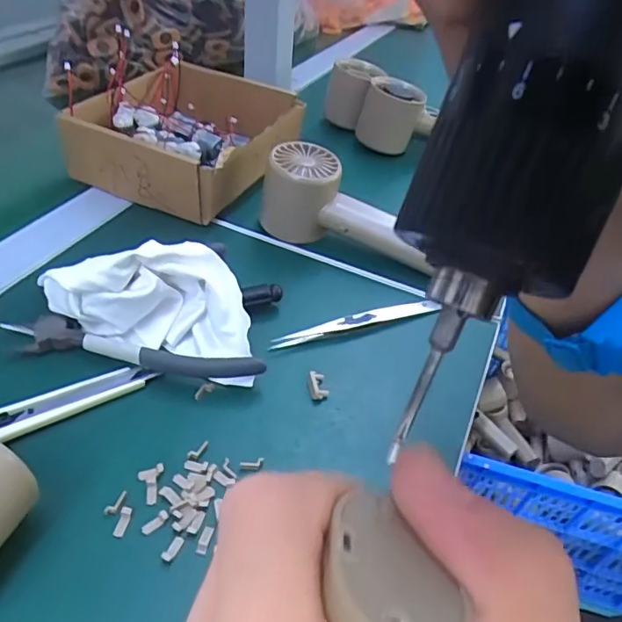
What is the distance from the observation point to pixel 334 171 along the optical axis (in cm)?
39.3

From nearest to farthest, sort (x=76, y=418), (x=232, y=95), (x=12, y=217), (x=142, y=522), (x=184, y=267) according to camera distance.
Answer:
(x=142, y=522) < (x=76, y=418) < (x=184, y=267) < (x=232, y=95) < (x=12, y=217)

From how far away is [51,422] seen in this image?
273 mm

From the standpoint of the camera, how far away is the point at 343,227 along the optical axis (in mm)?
397

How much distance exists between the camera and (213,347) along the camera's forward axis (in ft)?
1.077

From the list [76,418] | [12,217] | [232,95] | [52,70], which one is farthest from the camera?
[12,217]

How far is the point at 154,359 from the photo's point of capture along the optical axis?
301 millimetres

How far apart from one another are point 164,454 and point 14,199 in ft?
3.402

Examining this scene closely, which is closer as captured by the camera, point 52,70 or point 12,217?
point 52,70

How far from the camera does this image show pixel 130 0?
58.1 centimetres

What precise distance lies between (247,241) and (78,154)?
15.2cm

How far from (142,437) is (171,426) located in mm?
16

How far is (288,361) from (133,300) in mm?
98

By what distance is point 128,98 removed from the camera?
0.471 metres

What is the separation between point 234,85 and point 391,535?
0.491 metres

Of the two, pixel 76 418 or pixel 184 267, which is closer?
pixel 76 418

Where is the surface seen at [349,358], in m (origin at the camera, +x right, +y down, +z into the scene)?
(0.024, 0.030, 0.328)

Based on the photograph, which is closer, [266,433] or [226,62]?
[266,433]

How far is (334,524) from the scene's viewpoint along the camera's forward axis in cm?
9.6

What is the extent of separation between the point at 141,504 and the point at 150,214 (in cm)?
24.6

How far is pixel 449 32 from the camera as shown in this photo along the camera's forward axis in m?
0.109

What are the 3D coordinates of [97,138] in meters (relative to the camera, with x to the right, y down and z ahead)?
(-0.162, -0.131, 0.401)

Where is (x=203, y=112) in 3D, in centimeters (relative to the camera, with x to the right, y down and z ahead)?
(-11.3, -20.9, 55.6)
